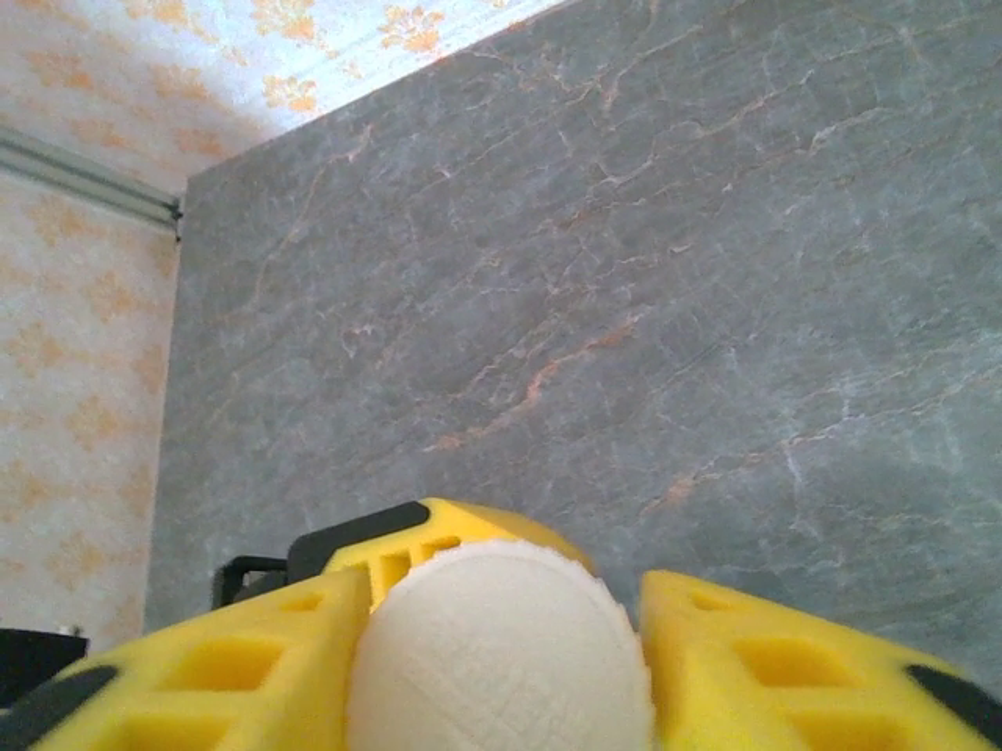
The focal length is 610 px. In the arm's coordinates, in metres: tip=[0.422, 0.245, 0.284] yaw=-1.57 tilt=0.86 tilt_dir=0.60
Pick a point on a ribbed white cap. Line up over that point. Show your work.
Ribbed white cap: at (501, 659)
Spot straight below the gripper: (509, 600)
Error right in the image ~ 0.007 m
Error up in the image ~ -0.005 m
Image right, in the arm's axes = (cos(yaw), sin(yaw)) = (cos(-1.57), sin(-1.57)) = (0.001, -1.000)
Image up, in the arm's axes = (-sin(yaw), cos(yaw)) = (1.000, 0.001)
Move = error right * image right + error up * image up = 0.007 * (0.001, -1.000) + (-0.005) * (1.000, 0.001) = (-0.005, -0.007) m
Goal = tip + move = (0.422, 0.245) + (-0.005, -0.007) = (0.417, 0.238) m
Distance to move = sqrt((-0.005)**2 + (-0.007)**2) = 0.009 m
Lined up before the move (within 0.02 m)? 0.009 < 0.02, so yes
